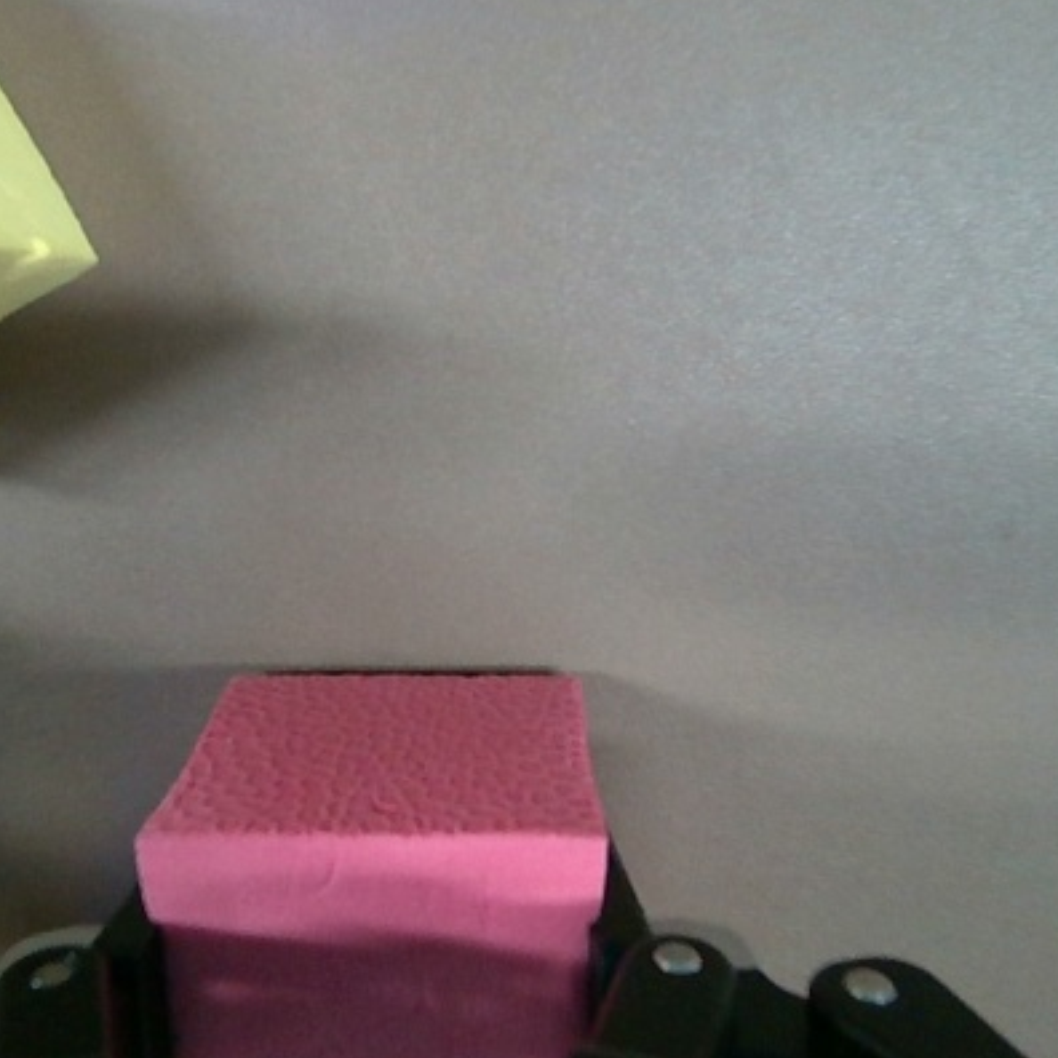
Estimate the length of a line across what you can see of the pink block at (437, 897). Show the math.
True size ≈ 5.5 cm
Edges: (145, 897), (599, 897)
Size in pixels = 599 - 145 = 454 px
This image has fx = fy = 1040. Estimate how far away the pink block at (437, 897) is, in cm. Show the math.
Distance from the camera = focal length · true size / size in pixels = 1040 · 5.5 / 454 = 12.6 cm
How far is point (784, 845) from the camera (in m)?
0.191
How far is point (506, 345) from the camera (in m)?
0.177
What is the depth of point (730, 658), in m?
0.185
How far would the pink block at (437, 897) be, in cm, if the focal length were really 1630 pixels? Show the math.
Distance from the camera = focal length · true size / size in pixels = 1630 · 5.5 / 454 = 19.7 cm
